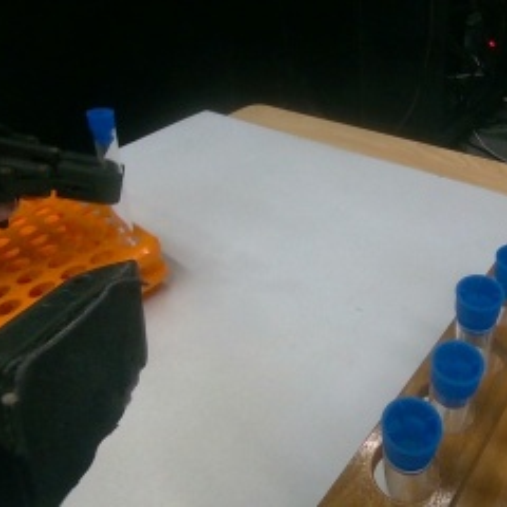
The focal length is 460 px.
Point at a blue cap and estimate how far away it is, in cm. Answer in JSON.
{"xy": [408, 421], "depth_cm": 12.7}
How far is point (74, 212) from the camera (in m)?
0.391
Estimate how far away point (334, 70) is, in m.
1.670
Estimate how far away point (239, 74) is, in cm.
145.9
